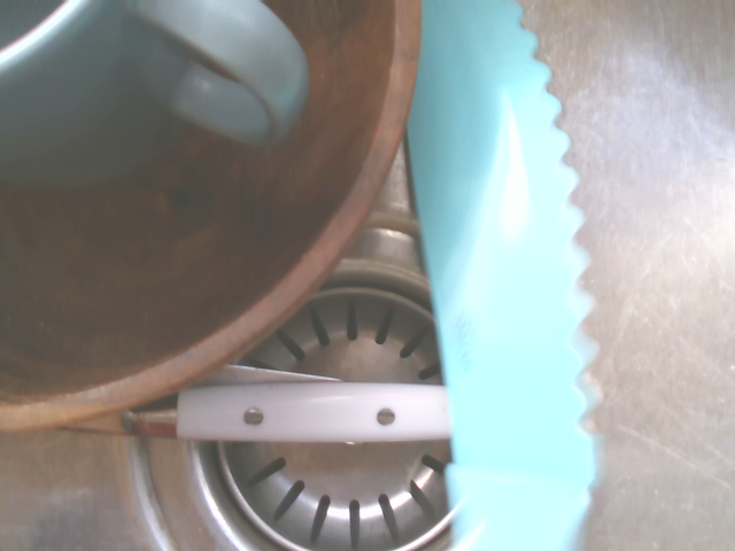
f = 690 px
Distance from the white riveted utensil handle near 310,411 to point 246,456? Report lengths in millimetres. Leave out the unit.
32
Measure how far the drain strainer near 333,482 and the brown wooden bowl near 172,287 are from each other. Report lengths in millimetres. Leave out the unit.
75
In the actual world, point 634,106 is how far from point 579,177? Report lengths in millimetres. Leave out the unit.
30
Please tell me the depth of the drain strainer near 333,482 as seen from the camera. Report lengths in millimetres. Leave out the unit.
210
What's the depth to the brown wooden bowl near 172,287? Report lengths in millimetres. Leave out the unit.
195
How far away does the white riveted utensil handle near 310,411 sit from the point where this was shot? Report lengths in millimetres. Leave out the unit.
190
